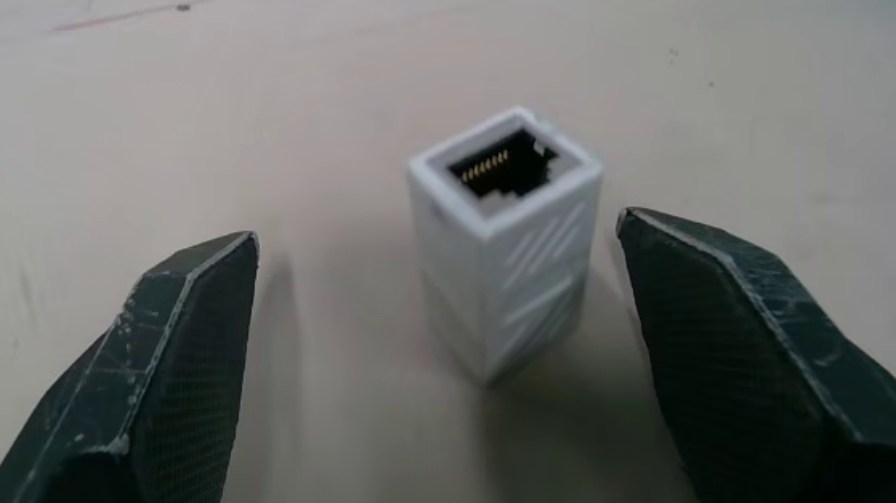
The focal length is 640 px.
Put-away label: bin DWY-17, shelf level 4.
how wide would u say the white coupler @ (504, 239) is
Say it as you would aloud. twenty-four millimetres
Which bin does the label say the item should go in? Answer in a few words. Bin DWY-17
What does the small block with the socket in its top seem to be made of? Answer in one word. Plastic
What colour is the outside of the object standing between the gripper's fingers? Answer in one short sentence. It is white.
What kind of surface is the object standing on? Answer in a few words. A flat, pale surface with faint marks
